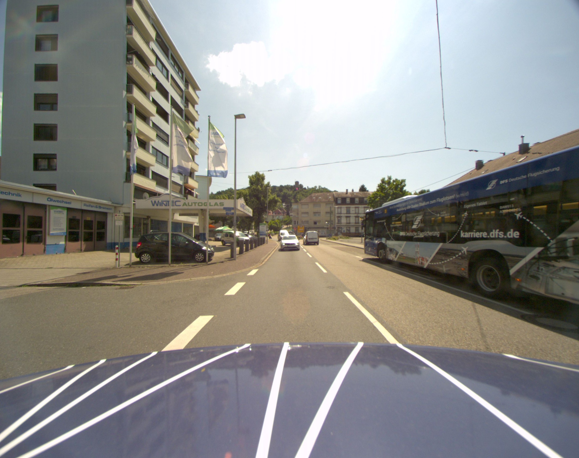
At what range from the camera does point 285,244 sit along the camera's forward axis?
64.9 feet

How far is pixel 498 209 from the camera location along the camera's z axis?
23.6ft

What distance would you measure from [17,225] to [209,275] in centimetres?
1556

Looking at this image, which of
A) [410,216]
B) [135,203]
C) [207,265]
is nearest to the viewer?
[410,216]

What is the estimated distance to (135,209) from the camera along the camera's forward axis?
1907 centimetres

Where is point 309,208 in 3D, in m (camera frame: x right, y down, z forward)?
(6.96, -7.04, 77.74)

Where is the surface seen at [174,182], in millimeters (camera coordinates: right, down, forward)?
(-14699, -5947, 28054)

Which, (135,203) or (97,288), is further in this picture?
(135,203)

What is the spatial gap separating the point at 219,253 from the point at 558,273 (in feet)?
54.7

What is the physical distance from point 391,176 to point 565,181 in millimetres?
42271

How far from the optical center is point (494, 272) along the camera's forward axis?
4829 mm

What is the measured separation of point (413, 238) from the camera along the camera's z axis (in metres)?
8.16

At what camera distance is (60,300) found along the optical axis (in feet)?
19.0

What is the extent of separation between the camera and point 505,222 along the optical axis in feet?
17.4

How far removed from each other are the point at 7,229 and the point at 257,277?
14619mm

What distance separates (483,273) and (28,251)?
70.1ft

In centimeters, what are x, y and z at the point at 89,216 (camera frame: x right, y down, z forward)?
(-1541, -97, 1669)

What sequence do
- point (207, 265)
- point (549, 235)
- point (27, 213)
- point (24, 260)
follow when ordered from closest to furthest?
point (549, 235) < point (207, 265) < point (24, 260) < point (27, 213)

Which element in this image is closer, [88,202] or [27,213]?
[27,213]

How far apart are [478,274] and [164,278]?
9.99 m

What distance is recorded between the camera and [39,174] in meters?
19.0

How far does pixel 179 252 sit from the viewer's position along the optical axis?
11.2 meters

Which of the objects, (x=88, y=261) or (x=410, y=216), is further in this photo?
(x=88, y=261)
